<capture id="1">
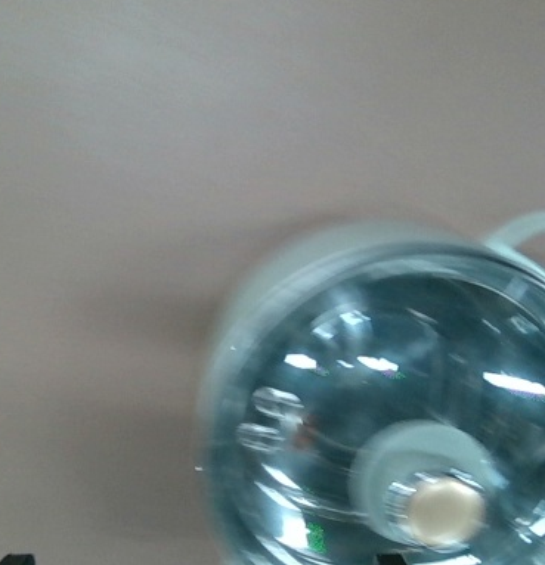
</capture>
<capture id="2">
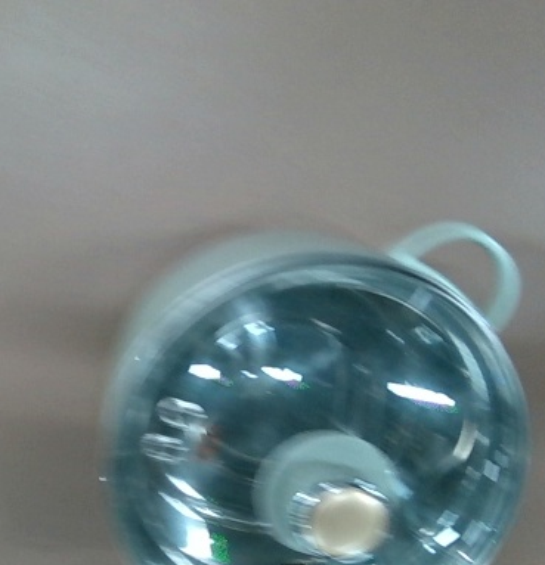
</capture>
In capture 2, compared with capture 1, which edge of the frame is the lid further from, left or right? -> right
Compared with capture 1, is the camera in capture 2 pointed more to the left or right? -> right
